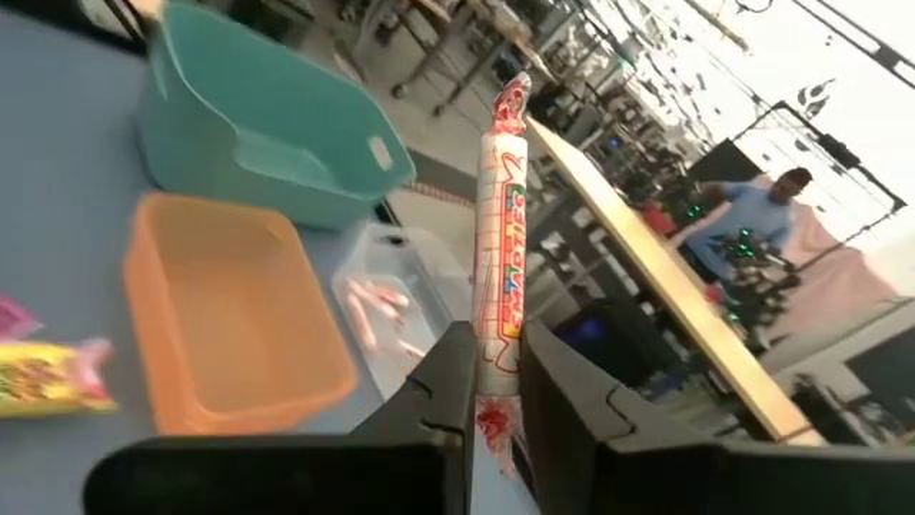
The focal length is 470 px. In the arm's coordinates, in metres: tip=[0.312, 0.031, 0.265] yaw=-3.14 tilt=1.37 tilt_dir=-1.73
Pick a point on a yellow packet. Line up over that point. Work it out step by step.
Yellow packet: at (52, 385)
Spot straight below the gripper: (505, 338)
Error right in the image ≈ -0.113 m
Error up in the image ≈ 0.092 m (as if seen from straight overhead; perspective puts the point's pixel below the landing spot)
Image right, in the arm's axes = (cos(yaw), sin(yaw)) = (cos(-3.14), sin(-3.14)) = (-1.000, -0.002)
Image up, in the arm's axes = (-sin(yaw), cos(yaw)) = (0.002, -1.000)
Move = error right × image right + error up × image up = -0.113 × (-1.000, -0.002) + 0.092 × (0.002, -1.000) = (0.113, -0.092) m
New position = tip + move = (0.312, 0.031) + (0.113, -0.092) = (0.425, -0.061) m
Length of the move = √(0.113² + (-0.092)²) = 0.146 m
Lined up already (within 0.02 m)? 0.146 ≥ 0.02, so no
